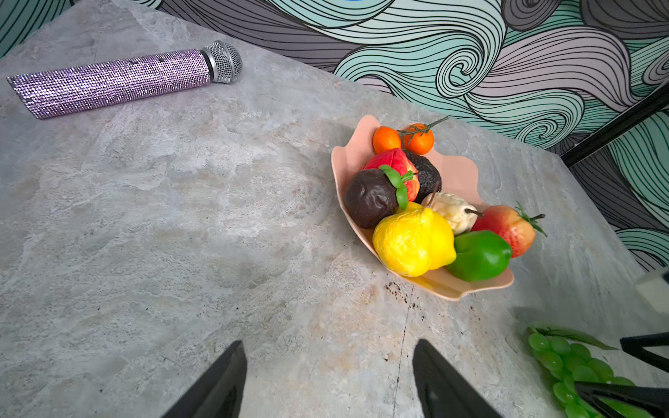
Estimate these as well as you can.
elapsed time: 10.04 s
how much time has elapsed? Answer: 10.04 s have elapsed.
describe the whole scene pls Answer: A grey stone-look surface holds a wavy-edged bowl of fake fruit and veg, with a sparkly microphone off to the left. Dark gripper fingers show at the bottom edge, and another dark gripper is near a bunch of green grapes at the lower right. Behind it all is a swirly wave pattern in teal, grey and pinkish tones.
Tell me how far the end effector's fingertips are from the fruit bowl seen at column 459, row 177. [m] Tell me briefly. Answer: roughly 0.35 m
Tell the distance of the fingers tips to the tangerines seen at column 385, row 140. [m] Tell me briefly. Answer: Looks like 0.27 m.
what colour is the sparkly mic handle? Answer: It's pinkish purple.
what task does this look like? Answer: It looks like a pick-and-place job with fake fruit and veg, though nothing is held in the near gripper yet.
